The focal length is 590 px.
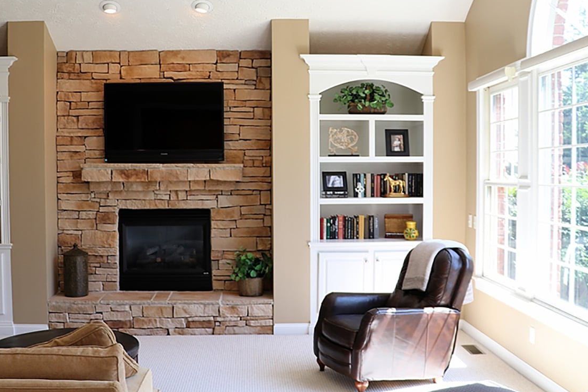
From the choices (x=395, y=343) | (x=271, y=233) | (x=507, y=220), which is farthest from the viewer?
(x=271, y=233)

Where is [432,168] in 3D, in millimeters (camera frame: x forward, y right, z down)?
(5384, 1245, -246)

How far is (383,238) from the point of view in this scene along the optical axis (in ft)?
18.5

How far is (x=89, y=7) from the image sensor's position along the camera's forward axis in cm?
504

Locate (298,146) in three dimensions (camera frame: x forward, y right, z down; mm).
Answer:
(5242, 37, -438)

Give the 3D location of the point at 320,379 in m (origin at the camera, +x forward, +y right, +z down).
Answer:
(4.12, 0.18, 1.27)

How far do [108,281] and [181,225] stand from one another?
2.90ft

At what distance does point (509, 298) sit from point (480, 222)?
2.82 ft

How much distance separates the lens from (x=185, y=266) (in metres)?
5.75

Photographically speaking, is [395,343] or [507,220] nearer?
[395,343]

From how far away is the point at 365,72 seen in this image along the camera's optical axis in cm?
533

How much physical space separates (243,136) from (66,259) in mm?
1985

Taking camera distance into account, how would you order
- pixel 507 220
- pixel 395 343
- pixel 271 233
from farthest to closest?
pixel 271 233, pixel 507 220, pixel 395 343

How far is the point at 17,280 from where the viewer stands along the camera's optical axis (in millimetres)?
5272

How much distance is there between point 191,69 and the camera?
5640 millimetres

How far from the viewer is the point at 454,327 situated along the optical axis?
3.98 metres

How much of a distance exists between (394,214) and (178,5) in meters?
2.75

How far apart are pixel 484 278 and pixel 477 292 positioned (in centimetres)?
17

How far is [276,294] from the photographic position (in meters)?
5.29

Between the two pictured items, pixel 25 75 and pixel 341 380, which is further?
pixel 25 75

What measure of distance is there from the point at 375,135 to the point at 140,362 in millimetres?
2913

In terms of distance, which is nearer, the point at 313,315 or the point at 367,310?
the point at 367,310

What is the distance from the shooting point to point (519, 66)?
13.7 ft
